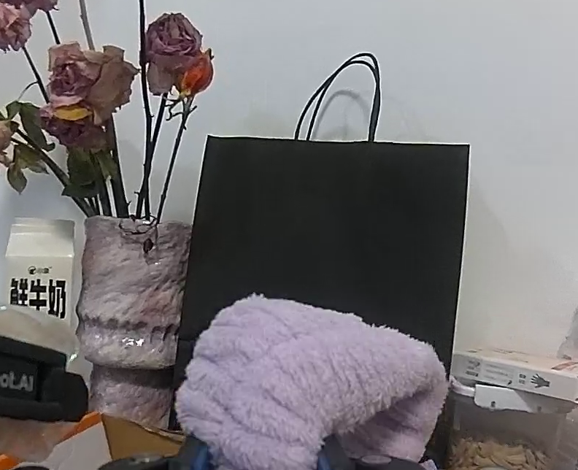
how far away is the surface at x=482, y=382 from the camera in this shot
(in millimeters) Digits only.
433
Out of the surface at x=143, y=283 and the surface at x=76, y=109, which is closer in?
surface at x=76, y=109
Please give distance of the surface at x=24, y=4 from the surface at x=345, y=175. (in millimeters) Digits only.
334
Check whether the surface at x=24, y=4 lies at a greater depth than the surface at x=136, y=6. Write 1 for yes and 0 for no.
0
